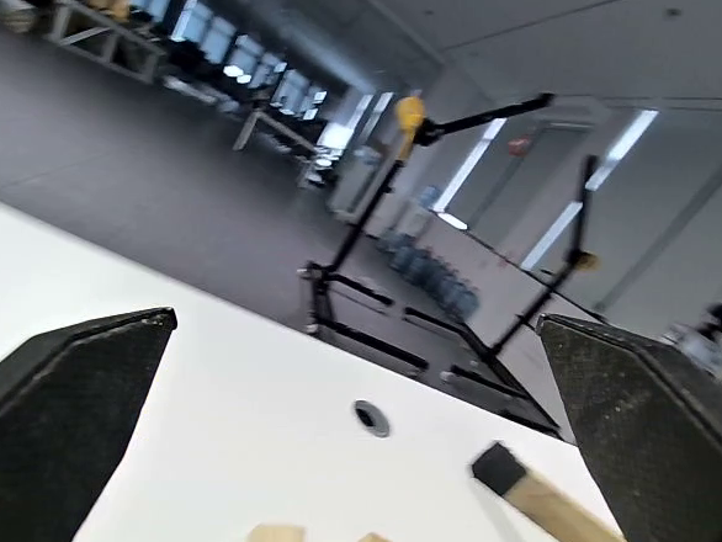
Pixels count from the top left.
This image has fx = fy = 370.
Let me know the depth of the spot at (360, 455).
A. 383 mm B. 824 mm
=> A
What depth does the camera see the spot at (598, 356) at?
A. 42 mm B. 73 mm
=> B
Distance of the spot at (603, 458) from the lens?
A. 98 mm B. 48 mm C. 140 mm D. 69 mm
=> D
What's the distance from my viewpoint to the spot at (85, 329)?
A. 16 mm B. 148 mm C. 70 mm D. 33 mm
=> C
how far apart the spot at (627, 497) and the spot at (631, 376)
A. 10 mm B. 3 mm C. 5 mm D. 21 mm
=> D
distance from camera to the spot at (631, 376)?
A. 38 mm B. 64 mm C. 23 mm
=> B
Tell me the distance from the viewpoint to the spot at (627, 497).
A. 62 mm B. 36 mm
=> A
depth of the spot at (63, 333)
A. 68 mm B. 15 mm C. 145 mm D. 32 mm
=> A
